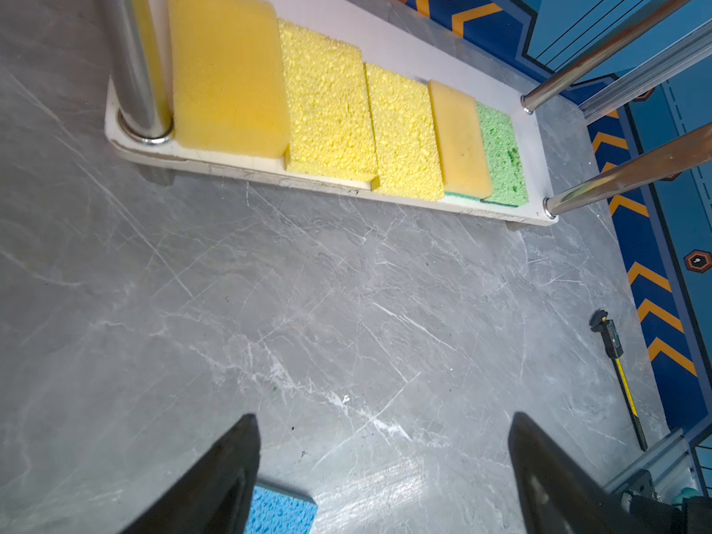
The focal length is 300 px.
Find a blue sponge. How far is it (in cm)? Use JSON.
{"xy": [280, 512], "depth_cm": 22.7}
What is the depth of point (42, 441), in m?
0.18
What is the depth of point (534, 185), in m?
0.43
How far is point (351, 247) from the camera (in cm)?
32.5
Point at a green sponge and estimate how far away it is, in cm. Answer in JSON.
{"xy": [497, 129], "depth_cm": 37.5}
